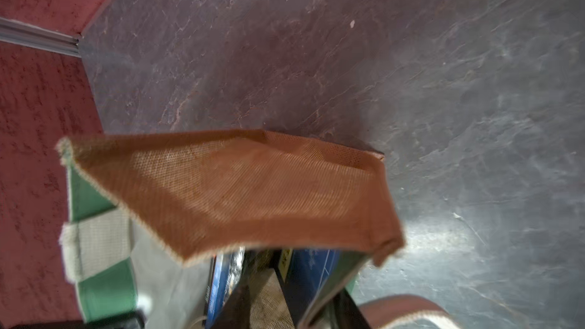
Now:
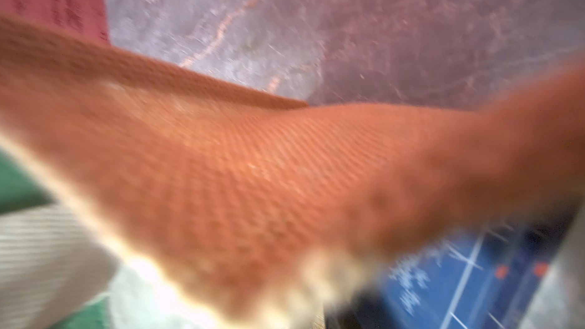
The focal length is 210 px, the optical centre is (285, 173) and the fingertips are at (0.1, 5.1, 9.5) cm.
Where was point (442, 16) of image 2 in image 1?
[292, 81]
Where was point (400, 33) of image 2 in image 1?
[275, 94]
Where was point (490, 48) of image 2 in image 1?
[320, 92]
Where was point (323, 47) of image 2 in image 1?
[238, 111]
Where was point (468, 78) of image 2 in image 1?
[316, 111]
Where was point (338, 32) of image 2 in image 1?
[244, 100]
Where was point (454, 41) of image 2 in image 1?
[303, 92]
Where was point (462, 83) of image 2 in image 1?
[314, 114]
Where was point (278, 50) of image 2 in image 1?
[214, 118]
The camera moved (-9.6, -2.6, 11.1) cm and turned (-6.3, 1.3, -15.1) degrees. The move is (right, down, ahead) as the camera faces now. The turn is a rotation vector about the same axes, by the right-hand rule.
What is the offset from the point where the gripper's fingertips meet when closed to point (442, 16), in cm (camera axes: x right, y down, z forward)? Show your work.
Match in image 1: (292, 81)
Lens distortion: small
Without the rotation = (292, 81) rotated by (6.3, -1.3, 15.1) degrees = (316, 57)
Disparity in x = 316 − 442 = -126 px
Pixels from centre = 316 − 285 = 31 px
Depth = (focal length × move right − pixels from centre × move ahead) ÷ disparity = (210 × (-9.6) − 31 × 11.1) ÷ (-126) = (-2016 − 344.1) ÷ (-126) = -2360.1 ÷ (-126) = 18.7 cm
Right of the camera ≈ 14.0 cm
Down from the camera ≈ -13.1 cm
Offset = (right, down, depth) − fingertips = (14.0, -13.1, 18.7) − (0.1, 5.1, 9.5) = (13.9, -18.2, 9.2) cm
Is that point where the fingertips would close? no
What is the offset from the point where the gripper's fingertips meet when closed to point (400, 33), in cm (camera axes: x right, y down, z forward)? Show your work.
Match in image 1: (275, 94)
Lens distortion: small
Without the rotation = (275, 94) rotated by (6.3, -1.3, 15.1) degrees = (295, 66)
Disparity in x = 295 − 400 = -105 px
Pixels from centre = 295 − 285 = 10 px
Depth = (focal length × move right − pixels from centre × move ahead) ÷ disparity = (210 × (-9.6) − 10 × 11.1) ÷ (-105) = (-2016 − 111) ÷ (-105) = -2127 ÷ (-105) = 20.3 cm
Right of the camera ≈ 11.1 cm
Down from the camera ≈ -12.7 cm
Offset = (right, down, depth) − fingertips = (11.1, -12.7, 20.3) − (0.1, 5.1, 9.5) = (11.0, -17.8, 10.8) cm
Is that point where the fingertips would close? no
